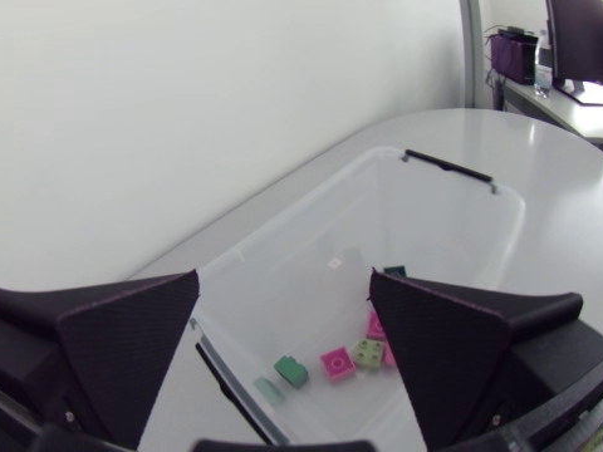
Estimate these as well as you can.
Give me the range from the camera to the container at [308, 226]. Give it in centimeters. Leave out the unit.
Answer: 28.4
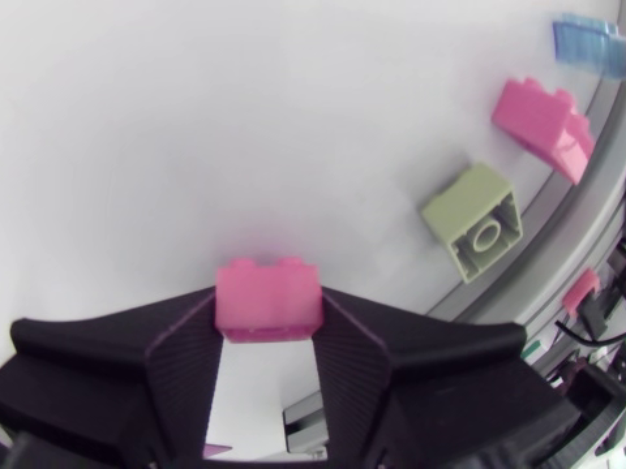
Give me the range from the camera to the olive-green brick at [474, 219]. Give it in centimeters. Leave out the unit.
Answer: 8.5
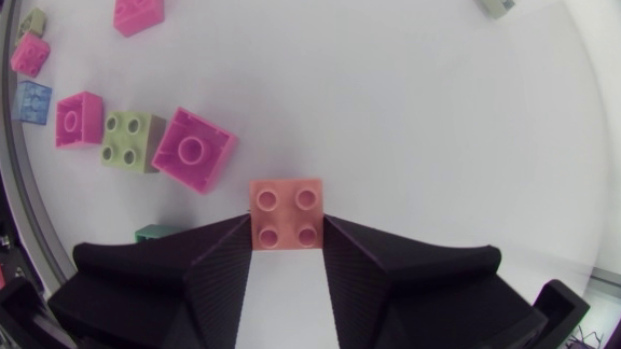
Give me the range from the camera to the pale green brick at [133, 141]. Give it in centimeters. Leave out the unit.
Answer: 10.0
